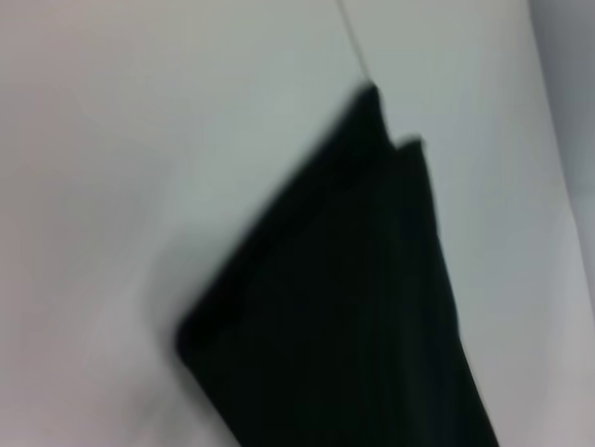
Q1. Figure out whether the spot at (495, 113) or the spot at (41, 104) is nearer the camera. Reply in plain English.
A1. That would be the spot at (41, 104).

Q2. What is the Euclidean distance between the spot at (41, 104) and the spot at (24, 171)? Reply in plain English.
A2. Roughly 0.019 m in a straight line.

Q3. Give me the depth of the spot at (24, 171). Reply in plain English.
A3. It's 0.151 m away.

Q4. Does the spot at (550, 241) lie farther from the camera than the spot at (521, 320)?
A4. yes

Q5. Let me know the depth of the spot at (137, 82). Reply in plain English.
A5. Maybe 0.188 m.

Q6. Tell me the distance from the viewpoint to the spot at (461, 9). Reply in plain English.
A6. Its depth is about 0.525 m.

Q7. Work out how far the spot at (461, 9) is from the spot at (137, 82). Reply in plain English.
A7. roughly 0.410 m

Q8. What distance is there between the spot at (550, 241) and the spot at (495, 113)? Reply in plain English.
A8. approx 0.272 m

